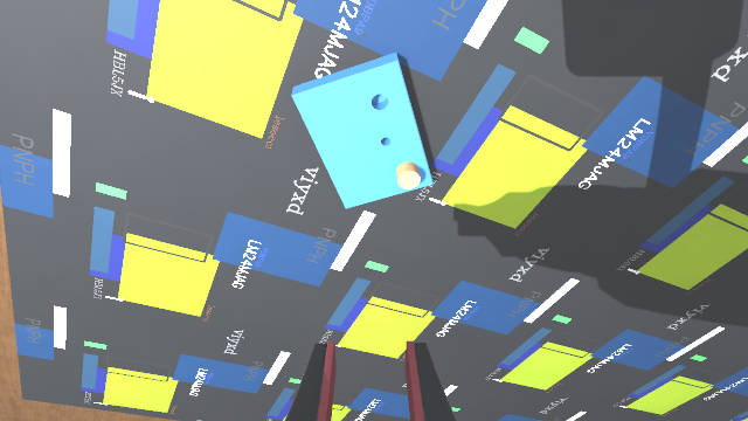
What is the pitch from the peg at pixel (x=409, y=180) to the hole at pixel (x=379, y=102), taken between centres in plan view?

4.0cm

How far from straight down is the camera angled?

40 degrees

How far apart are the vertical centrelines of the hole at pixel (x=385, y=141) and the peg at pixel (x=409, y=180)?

2.1cm

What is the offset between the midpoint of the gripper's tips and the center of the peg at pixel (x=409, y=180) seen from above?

2.9cm

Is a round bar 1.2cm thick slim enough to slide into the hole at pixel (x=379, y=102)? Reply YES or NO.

NO

